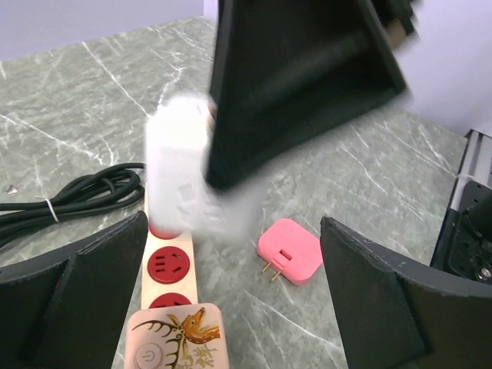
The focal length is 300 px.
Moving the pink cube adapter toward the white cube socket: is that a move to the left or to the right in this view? left
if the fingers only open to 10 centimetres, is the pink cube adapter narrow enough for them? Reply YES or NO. YES
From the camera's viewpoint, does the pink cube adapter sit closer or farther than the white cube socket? farther
